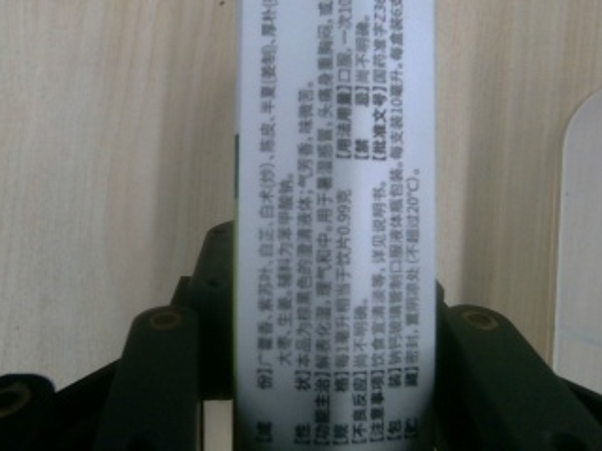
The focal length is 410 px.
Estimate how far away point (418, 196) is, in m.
0.07
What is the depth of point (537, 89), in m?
0.15
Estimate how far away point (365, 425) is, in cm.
6.5
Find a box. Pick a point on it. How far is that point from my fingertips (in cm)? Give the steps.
Where the fingertips would meet: pixel (290, 256), depth ≈ 11.2 cm
Box: pixel (332, 188), depth ≈ 6.4 cm
Ahead = object depth - fingertip depth = 6.4 - 11.2 = -4.8 cm
Right of the fingertips ≈ 0.3 cm
Down from the fingertips ≈ -1.4 cm
Straight-line distance = √(ahead² + right² + down²) = √((-4.8)² + 0.3² + (-1.4)²) = 5.0 cm
